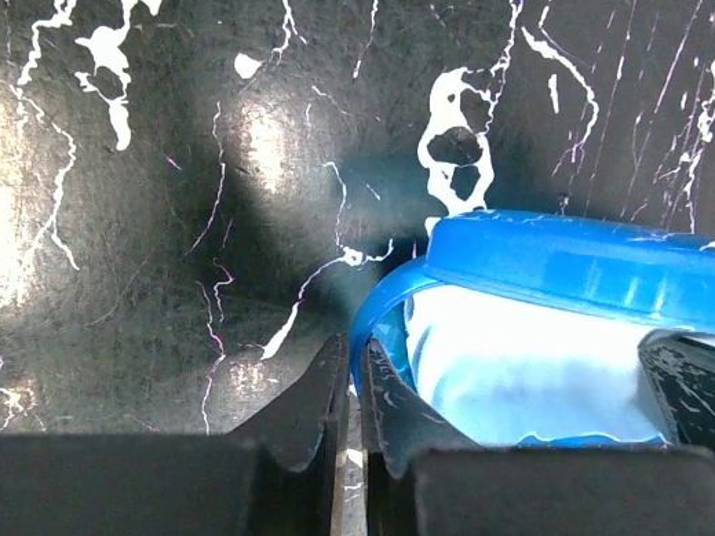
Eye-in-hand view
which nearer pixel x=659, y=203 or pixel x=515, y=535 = pixel x=515, y=535
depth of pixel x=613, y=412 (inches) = 6.8
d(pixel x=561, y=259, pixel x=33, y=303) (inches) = 4.9
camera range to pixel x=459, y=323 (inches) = 6.4
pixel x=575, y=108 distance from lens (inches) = 6.5
